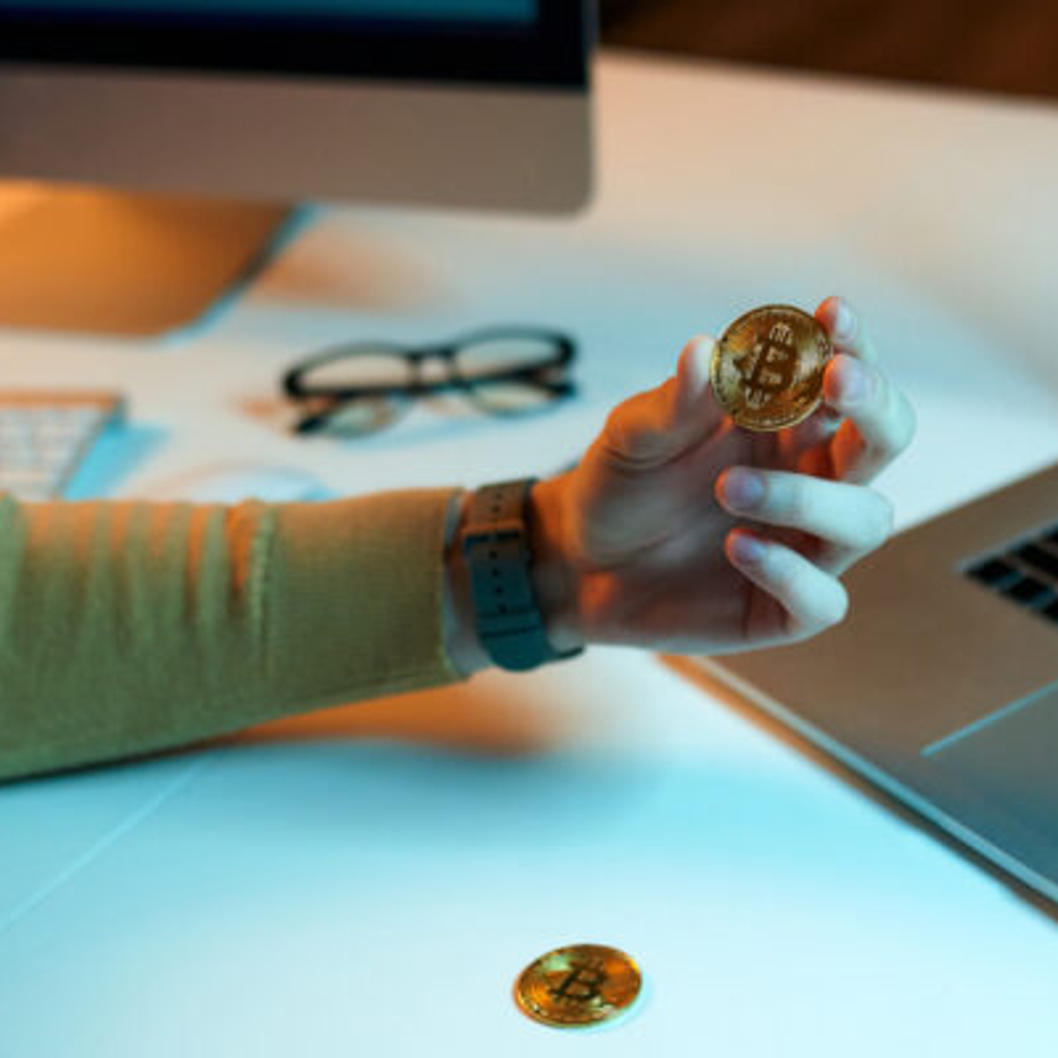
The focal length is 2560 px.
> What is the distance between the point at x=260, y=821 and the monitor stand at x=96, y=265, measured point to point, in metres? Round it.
0.44
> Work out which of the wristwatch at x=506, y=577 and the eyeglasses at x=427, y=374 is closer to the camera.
wristwatch
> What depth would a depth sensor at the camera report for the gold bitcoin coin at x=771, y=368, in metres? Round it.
0.80
